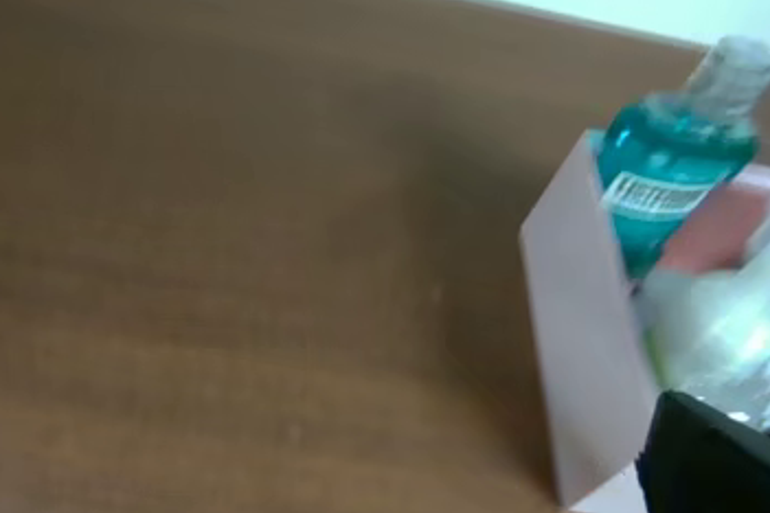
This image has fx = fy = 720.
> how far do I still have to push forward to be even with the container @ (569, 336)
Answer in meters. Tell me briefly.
About 0.241 metres along the axis.
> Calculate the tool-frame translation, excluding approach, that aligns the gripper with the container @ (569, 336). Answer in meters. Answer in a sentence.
Move the gripper 0.144 metres right and 0.174 metres down.
